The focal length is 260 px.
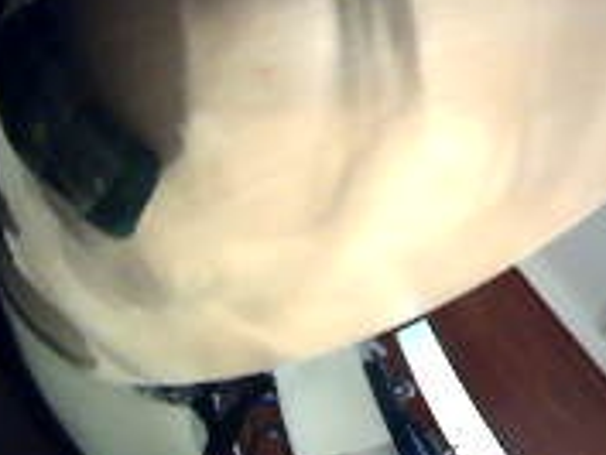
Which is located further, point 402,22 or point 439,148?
point 439,148

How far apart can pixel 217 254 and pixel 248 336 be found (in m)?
0.074

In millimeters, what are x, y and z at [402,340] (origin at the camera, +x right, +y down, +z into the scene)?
(522, 705, 1483)

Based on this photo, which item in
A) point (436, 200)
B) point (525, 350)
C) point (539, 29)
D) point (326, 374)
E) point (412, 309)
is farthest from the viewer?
point (525, 350)

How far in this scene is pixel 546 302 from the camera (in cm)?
94.2

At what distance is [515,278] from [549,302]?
0.949 ft

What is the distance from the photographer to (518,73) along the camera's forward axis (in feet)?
0.177

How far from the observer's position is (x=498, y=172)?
0.086m

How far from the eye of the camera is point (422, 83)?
6.1 centimetres

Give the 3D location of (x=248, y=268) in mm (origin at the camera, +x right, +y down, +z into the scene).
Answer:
(-23, 17, 114)

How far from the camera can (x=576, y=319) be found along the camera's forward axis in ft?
2.472

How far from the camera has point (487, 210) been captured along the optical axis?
10.4 centimetres

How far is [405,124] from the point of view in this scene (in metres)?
0.071

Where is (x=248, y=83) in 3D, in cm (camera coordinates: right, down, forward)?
(-1.7, -3.4, 6.3)

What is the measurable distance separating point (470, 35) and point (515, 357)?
4.980ft

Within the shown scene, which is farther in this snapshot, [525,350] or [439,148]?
[525,350]

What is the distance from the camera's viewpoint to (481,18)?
0.144 ft

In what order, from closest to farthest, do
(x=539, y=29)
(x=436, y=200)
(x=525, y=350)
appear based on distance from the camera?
(x=539, y=29)
(x=436, y=200)
(x=525, y=350)

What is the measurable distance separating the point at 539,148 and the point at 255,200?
0.398ft

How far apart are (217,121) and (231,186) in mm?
21

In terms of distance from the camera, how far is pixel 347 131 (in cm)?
7.3

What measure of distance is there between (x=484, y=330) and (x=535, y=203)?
4.720ft

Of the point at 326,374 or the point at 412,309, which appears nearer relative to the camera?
the point at 412,309
